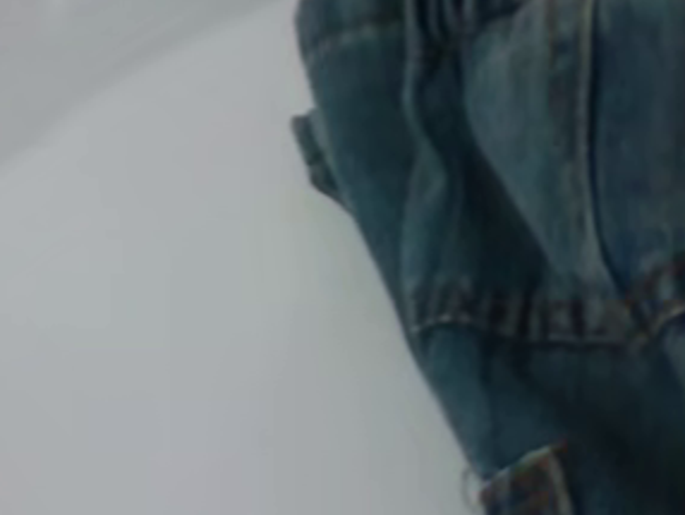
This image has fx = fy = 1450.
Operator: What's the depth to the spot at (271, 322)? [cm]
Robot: 34.3cm.
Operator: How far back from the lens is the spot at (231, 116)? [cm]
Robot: 38.7cm.
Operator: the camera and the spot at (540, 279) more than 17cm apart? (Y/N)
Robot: Y.
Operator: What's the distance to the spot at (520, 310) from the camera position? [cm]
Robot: 30.8cm.
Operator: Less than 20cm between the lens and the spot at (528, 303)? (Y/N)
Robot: N.
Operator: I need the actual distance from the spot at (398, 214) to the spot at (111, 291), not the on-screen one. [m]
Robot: 0.083m.
